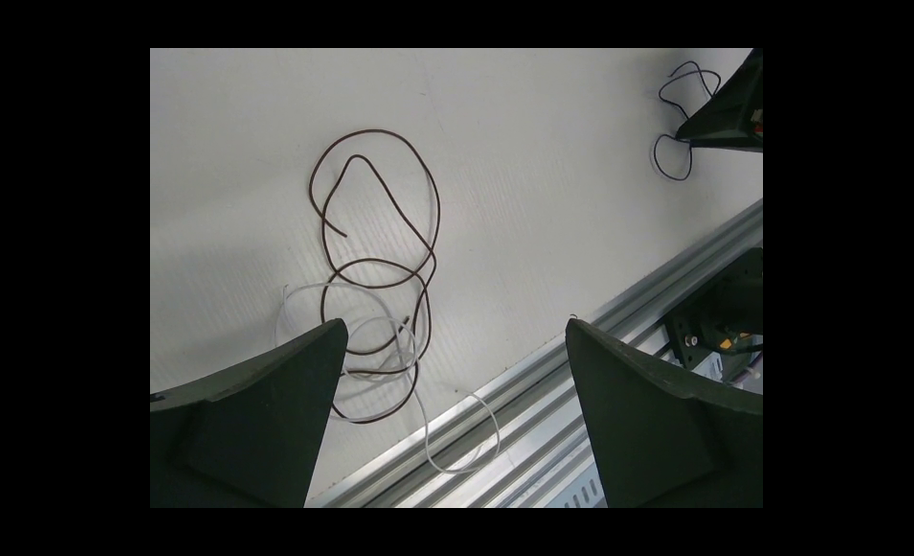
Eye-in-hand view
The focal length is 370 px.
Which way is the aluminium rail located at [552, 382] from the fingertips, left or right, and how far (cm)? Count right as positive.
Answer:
9.8
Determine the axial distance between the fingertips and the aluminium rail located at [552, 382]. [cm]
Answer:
6.5
